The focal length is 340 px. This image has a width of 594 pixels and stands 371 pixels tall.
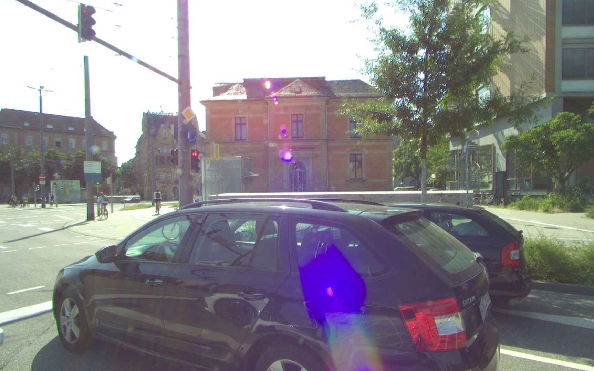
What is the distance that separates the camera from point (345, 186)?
35.9 metres

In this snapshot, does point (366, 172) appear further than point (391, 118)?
Yes

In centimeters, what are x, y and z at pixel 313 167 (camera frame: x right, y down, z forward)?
(177, -176, 3540)

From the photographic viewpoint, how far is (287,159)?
35.5 meters

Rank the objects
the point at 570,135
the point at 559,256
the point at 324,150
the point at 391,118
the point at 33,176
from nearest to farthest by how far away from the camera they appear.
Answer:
the point at 559,256 < the point at 391,118 < the point at 570,135 < the point at 324,150 < the point at 33,176

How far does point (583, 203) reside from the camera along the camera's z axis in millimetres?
19121

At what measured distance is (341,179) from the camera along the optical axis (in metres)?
36.0

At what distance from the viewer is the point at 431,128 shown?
24.2ft

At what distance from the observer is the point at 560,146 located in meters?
20.2

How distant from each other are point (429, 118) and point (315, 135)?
28.2 metres

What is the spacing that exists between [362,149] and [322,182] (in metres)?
5.49

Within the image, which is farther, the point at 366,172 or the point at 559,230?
the point at 366,172

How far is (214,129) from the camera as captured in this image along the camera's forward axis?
37.0 metres

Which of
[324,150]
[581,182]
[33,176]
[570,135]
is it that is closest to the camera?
[570,135]

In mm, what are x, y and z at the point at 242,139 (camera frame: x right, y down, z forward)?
(-5900, -4830, 37174)

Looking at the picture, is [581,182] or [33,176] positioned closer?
[581,182]

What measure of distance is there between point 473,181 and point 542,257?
2772 centimetres

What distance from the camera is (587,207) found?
18935 mm

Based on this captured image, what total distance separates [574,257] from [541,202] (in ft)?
63.0

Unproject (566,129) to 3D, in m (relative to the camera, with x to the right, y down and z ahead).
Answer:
(16.99, -3.39, 21.09)

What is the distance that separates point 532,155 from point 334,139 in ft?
60.4

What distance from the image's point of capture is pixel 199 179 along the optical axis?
2424 cm

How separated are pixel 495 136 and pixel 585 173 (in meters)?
7.62
